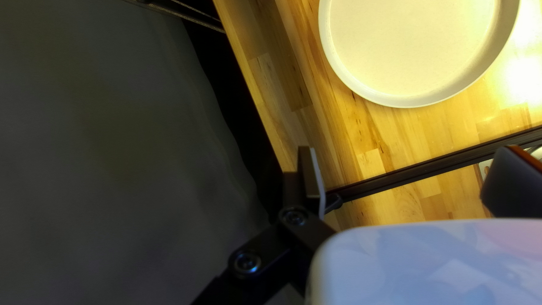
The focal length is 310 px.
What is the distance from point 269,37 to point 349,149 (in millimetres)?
208

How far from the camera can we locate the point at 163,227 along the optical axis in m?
0.420

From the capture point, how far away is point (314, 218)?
10.2 cm

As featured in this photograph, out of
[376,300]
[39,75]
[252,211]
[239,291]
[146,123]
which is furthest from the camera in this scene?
[252,211]

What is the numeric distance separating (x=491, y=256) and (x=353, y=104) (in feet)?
1.375

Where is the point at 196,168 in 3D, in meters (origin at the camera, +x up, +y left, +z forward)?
(-0.027, 0.124, 0.519)

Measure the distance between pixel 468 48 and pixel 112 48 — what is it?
1.609ft

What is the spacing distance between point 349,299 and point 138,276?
366 mm

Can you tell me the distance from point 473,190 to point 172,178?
0.461m

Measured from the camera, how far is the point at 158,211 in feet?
1.383

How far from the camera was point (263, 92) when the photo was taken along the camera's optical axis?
1.588 feet

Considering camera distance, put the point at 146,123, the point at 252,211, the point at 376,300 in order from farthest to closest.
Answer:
1. the point at 252,211
2. the point at 146,123
3. the point at 376,300

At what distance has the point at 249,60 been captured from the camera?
18.64 inches

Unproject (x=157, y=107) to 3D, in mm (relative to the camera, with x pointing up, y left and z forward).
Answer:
(70, 175, 487)

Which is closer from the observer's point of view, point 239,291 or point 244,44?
point 239,291

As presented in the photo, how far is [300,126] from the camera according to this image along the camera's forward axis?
49.0 cm

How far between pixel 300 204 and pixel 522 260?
2.47 inches

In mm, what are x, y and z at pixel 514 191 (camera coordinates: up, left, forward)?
(-16, -102, 130)

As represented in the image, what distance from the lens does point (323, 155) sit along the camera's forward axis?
0.498m

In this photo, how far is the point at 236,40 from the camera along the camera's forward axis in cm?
46.9

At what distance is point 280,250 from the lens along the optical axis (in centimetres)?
9.7

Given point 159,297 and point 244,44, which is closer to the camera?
point 159,297

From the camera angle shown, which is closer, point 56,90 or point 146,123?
point 56,90
